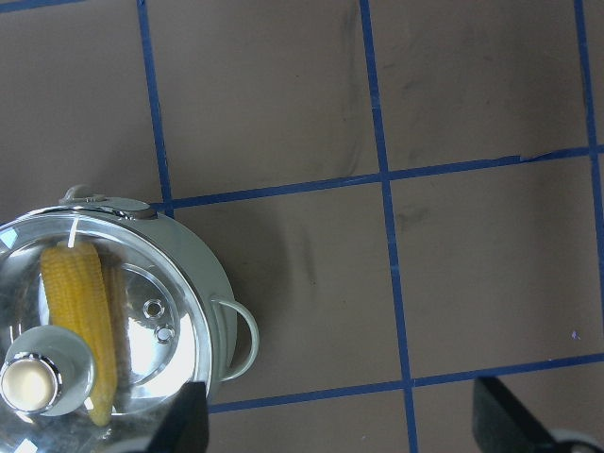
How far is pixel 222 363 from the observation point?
37.1 centimetres

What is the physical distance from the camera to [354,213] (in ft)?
1.605

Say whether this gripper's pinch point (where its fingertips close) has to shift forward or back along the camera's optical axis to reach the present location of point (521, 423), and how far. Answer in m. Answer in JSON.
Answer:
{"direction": "back", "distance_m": 0.045}

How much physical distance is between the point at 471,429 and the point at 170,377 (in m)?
0.346

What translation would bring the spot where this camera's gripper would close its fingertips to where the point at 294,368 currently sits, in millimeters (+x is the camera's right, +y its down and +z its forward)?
(-26, 106, 339)

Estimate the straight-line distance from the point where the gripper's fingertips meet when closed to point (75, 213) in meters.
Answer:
0.290

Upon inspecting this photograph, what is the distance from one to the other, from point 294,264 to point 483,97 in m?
0.280

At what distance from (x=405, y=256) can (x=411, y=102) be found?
6.75 inches

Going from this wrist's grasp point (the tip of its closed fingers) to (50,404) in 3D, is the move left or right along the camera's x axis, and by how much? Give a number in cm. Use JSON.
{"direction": "left", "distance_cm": 19.0}

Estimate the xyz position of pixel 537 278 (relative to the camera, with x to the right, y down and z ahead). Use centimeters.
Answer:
(26.2, 6.3, 49.6)

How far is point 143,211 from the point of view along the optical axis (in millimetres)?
395

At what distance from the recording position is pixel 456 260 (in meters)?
0.494

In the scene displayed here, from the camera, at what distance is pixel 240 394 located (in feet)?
1.639

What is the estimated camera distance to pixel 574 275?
0.496 m

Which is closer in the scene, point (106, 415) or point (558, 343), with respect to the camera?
point (106, 415)

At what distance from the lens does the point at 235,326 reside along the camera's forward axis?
17.42 inches

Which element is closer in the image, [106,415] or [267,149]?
[106,415]

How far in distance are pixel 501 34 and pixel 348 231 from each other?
0.902ft

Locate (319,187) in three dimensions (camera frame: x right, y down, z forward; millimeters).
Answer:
(13, -41, 487)

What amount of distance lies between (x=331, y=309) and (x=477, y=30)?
1.143 feet

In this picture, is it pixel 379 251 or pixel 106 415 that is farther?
pixel 379 251

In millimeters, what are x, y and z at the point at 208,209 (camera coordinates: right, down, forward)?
(-111, -15, 487)

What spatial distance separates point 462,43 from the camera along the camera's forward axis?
47.9 centimetres

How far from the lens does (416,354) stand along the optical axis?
0.499m

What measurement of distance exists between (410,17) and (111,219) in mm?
372
